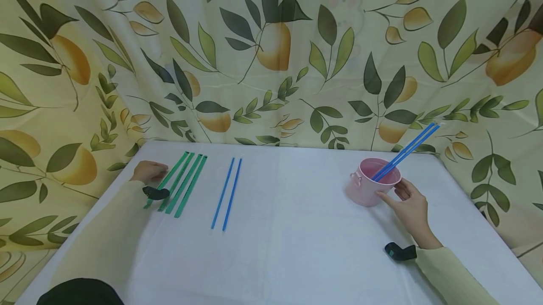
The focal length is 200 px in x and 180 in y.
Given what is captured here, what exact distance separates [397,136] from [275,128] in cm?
38.2

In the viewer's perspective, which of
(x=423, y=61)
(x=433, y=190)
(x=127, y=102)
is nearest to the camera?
(x=423, y=61)

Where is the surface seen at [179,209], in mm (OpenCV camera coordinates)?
(-213, 164, 523)

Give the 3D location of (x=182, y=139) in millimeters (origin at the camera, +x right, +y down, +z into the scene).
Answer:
(-287, -52, 723)

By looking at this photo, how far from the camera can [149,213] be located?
51.2cm

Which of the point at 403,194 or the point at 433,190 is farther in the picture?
the point at 433,190

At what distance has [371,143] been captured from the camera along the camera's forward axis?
0.668m

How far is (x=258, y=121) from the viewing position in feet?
2.089

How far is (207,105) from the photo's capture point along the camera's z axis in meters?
0.596

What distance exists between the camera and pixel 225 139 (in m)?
0.706

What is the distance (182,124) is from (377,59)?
0.569 meters

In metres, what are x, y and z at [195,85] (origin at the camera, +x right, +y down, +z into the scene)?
(-0.183, -0.201, 0.548)

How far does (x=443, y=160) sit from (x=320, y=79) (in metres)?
0.498

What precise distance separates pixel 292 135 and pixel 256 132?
0.118 meters

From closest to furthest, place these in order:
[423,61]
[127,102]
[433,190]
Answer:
[423,61], [433,190], [127,102]

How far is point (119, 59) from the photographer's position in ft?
1.706

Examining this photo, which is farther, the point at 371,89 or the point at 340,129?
the point at 340,129

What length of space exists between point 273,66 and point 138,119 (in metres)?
0.472

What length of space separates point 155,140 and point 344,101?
657 mm

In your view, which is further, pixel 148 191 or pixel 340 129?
pixel 340 129

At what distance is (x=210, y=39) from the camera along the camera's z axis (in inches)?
18.01

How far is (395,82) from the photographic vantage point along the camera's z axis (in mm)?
514

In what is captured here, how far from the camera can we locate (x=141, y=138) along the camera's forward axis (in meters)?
0.732
